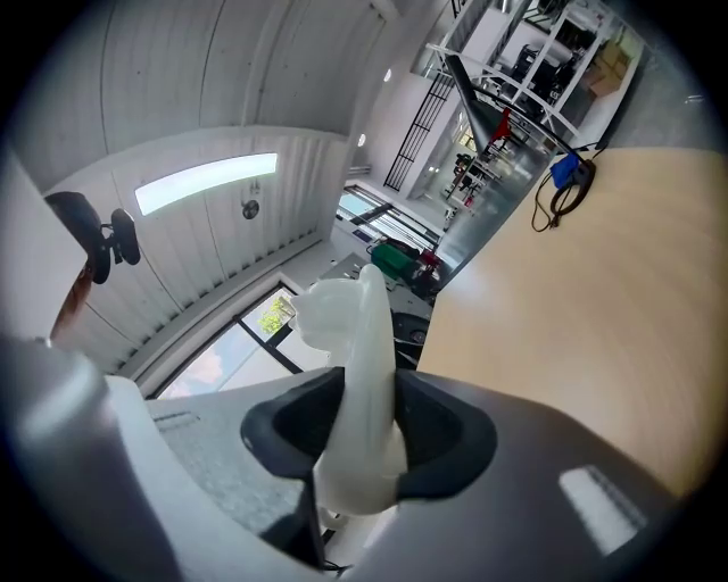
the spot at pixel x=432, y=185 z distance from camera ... 17.2 feet.
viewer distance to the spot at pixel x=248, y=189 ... 4.8 feet.
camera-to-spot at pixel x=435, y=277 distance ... 11.3 feet.
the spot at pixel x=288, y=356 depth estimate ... 6.8 feet.
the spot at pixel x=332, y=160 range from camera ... 7.2 feet.
